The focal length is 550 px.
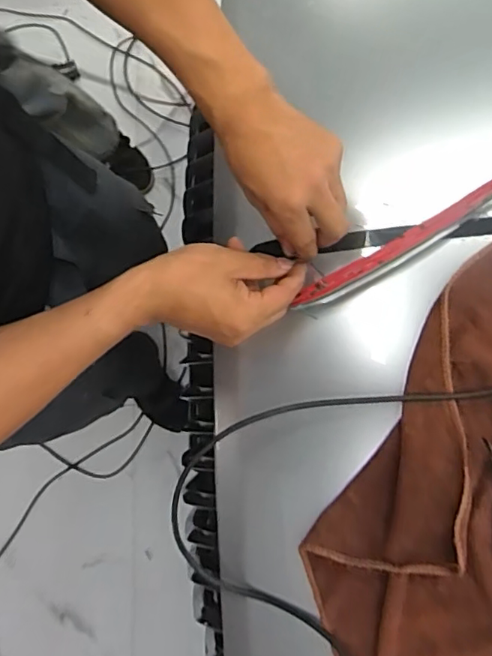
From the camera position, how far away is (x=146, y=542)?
1429 mm

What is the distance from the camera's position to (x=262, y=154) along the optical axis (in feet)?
1.314

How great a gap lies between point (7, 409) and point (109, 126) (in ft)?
3.836

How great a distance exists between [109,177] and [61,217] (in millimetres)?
173

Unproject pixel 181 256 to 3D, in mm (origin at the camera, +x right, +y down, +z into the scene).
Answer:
(-53, -61, 446)

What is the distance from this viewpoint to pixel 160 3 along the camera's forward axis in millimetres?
348

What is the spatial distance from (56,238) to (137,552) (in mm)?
1063

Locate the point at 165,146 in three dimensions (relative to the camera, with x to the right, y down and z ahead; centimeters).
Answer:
(-22.9, -51.8, 149.3)

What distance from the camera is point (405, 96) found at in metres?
1.752

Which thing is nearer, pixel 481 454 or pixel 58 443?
pixel 481 454

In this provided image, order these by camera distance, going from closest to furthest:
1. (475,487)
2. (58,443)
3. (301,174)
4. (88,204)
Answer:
1. (301,174)
2. (475,487)
3. (88,204)
4. (58,443)

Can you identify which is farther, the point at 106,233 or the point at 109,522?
the point at 109,522

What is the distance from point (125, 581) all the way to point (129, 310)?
45.81 inches

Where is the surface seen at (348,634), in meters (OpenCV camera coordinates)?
(0.085, 0.246, 0.493)

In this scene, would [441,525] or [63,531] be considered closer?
[441,525]

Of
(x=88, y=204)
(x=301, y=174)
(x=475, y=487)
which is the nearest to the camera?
(x=301, y=174)

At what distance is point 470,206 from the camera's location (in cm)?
46.8

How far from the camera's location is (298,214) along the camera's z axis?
1.338 feet

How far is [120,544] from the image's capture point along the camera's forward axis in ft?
4.679

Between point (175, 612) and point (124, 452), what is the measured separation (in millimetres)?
376

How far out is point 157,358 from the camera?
1.369 metres

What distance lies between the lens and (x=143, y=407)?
140.1cm

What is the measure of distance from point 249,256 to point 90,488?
44.31 inches
